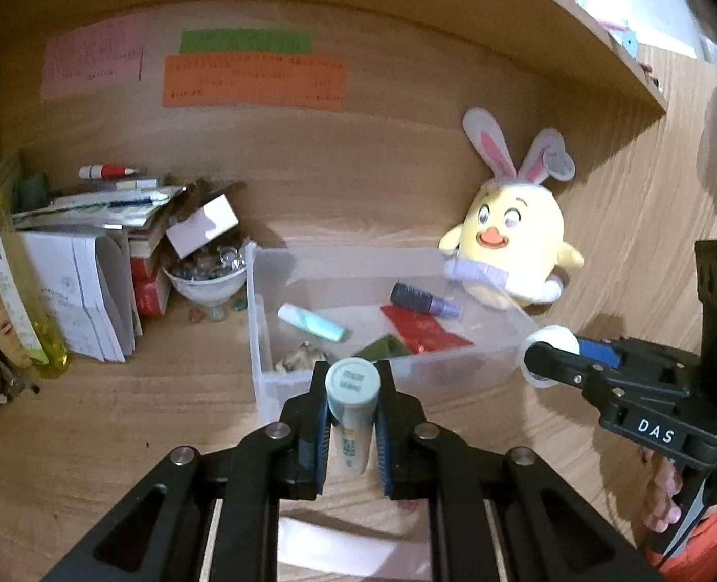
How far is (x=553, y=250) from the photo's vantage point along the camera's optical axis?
0.34 meters

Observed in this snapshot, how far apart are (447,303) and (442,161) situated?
0.658 feet

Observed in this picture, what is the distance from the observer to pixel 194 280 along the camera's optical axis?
0.28 metres

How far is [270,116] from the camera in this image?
0.31m

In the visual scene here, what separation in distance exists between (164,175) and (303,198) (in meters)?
0.18

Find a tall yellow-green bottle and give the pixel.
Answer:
(22, 278)

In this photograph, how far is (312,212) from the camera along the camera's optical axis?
0.39 m

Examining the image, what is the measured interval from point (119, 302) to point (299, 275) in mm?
189

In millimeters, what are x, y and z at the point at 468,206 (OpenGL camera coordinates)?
(174, 133, -462)

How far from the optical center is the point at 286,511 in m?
0.17

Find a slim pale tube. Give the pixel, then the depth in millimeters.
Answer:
(352,424), 95 millimeters

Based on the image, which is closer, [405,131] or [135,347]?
[135,347]

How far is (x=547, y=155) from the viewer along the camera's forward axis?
1.177ft

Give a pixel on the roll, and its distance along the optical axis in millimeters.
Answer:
[556,334], 169 millimeters

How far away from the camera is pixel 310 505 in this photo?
0.595ft

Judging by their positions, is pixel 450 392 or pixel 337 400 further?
pixel 450 392

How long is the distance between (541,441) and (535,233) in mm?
241

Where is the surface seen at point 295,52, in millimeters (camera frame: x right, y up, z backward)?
(-68, 263, -268)

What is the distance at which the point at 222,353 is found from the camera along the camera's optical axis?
0.28 metres
